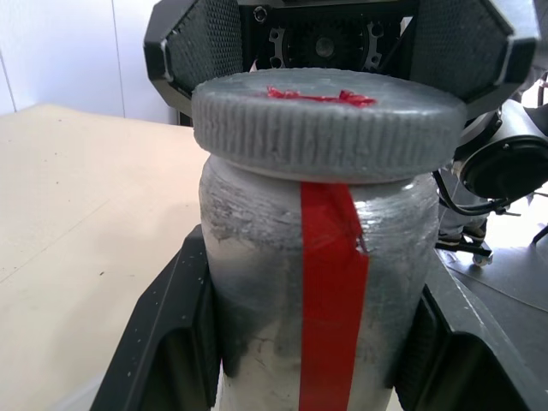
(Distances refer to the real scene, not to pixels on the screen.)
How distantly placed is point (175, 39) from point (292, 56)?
0.064 metres

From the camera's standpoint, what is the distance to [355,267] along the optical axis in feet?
0.178

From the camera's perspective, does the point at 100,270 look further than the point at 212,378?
Yes

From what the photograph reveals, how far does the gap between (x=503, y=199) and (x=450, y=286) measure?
270 millimetres

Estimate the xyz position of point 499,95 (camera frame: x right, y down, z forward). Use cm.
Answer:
(4.2, -2.1, 6.3)

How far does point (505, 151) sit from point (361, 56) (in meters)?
0.198

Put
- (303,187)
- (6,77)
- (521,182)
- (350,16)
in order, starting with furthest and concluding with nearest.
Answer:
(6,77)
(521,182)
(350,16)
(303,187)

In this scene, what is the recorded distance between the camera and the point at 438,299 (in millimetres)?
61

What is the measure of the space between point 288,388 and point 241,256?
0.092 feet

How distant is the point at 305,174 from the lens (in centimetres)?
5.3

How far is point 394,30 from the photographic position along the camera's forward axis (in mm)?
107

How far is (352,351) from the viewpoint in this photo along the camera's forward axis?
5.9 centimetres

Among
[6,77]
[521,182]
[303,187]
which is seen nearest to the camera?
[303,187]

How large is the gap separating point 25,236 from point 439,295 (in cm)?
40.2

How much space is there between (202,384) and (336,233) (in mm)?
40

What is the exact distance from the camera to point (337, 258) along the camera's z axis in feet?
0.177

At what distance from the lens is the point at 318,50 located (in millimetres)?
116

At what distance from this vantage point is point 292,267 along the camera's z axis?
0.055 meters

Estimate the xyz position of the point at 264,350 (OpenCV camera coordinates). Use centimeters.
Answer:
(-0.2, 2.7, 6.2)

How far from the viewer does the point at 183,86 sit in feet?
0.220

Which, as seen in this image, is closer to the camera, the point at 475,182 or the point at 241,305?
the point at 241,305

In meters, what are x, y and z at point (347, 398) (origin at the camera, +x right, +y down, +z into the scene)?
(0.014, 0.037, 0.064)

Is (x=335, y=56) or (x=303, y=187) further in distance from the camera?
(x=335, y=56)
